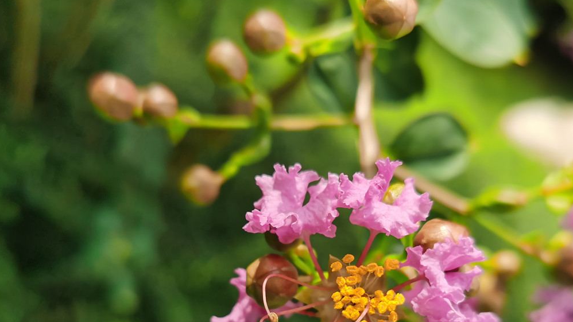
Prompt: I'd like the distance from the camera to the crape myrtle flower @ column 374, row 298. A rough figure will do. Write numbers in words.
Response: ten centimetres

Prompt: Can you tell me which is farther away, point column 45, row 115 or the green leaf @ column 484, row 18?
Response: point column 45, row 115

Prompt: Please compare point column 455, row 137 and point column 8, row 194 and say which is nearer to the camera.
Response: point column 455, row 137

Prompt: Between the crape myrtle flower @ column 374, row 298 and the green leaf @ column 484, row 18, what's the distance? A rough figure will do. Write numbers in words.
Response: seven centimetres

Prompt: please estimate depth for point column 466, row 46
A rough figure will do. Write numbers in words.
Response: fourteen centimetres

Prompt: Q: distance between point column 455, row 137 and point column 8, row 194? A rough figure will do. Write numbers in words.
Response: ten centimetres

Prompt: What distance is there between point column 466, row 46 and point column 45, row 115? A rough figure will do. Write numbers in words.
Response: eleven centimetres

